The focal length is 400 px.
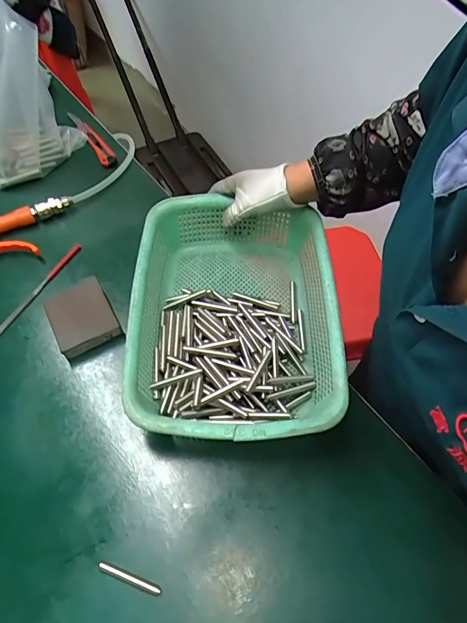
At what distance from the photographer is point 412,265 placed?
0.951ft

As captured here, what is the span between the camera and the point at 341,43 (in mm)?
1485

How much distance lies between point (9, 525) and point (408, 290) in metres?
0.410

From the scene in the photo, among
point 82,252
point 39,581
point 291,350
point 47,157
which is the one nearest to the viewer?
point 39,581

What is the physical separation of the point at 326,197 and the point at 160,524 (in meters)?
0.384

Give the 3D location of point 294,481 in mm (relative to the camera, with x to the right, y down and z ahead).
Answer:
(62, 173, 411)

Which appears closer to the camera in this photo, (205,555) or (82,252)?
(205,555)

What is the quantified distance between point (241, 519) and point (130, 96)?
2.344 meters

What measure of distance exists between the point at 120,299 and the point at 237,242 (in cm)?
17.2

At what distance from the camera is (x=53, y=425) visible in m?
0.432

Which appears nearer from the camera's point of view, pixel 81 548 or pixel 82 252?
pixel 81 548

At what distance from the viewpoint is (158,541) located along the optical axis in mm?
378

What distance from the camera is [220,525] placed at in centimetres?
39.0

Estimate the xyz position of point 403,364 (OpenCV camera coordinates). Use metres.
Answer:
(0.133, 0.042, 0.316)

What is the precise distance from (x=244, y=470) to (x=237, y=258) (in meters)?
0.264

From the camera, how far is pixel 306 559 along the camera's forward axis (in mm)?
386

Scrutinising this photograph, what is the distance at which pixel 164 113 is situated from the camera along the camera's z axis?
81.04 inches

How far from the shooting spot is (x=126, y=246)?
56.4 centimetres

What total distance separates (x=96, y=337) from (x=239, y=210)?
0.221m

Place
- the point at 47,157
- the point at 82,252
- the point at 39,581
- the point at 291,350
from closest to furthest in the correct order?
1. the point at 39,581
2. the point at 291,350
3. the point at 82,252
4. the point at 47,157

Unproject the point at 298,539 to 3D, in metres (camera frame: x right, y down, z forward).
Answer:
(0.063, 0.221, 0.393)

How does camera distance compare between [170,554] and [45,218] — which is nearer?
[170,554]

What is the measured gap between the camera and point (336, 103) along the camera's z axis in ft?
4.964
